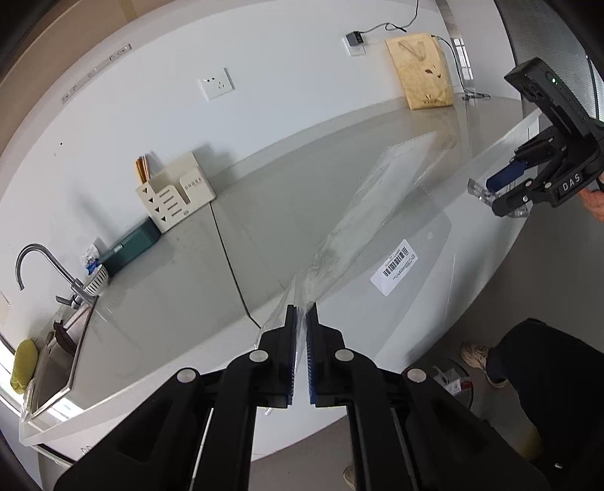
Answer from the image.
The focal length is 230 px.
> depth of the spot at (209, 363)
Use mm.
approx. 254 millimetres
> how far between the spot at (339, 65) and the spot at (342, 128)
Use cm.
approx. 27.8 centimetres
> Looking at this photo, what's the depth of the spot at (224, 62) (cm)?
approx. 53.9 centimetres
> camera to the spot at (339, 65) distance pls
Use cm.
approx. 68.9 centimetres
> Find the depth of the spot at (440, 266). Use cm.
approx. 43.8 centimetres
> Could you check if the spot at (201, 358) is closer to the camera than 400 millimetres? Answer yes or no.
yes
